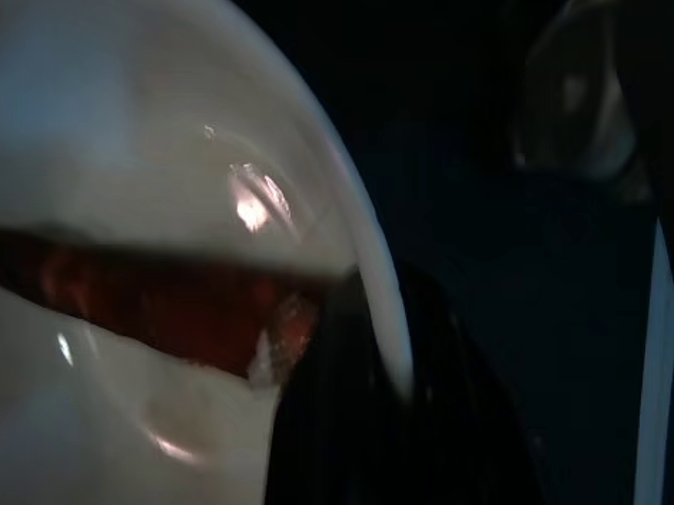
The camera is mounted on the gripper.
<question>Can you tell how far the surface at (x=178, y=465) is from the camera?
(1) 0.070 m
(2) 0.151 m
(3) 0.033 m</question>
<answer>(2)</answer>
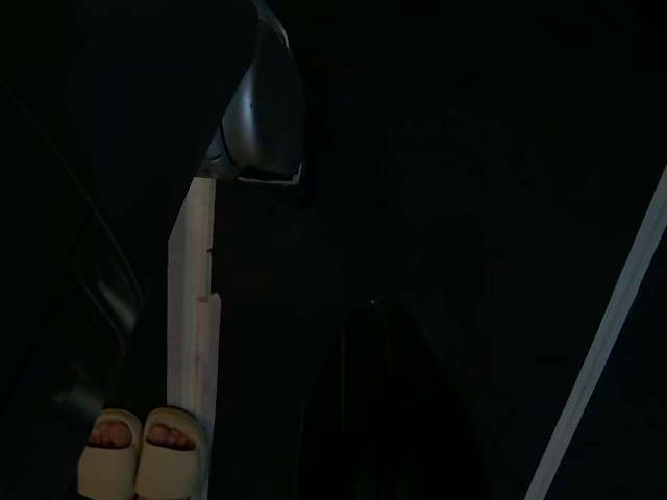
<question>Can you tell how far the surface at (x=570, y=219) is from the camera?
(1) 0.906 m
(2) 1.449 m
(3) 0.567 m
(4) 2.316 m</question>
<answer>(3)</answer>
